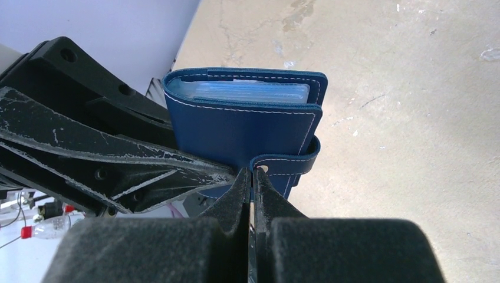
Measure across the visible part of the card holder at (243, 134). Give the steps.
True size ≈ 7.2 cm
Edges: (173, 126), (313, 135)
Size in pixels = √((313 − 173)² + (135 − 126)²) = 140 px
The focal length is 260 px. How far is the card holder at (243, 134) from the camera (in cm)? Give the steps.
Depth = focal length × true size / size in pixels = 260 × 7.2 / 140 = 13.4 cm
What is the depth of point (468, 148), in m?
0.251
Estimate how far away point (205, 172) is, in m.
0.149
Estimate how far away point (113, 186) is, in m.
0.159
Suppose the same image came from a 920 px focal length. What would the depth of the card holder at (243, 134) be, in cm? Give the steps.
Depth = focal length × true size / size in pixels = 920 × 7.2 / 140 = 47.3 cm
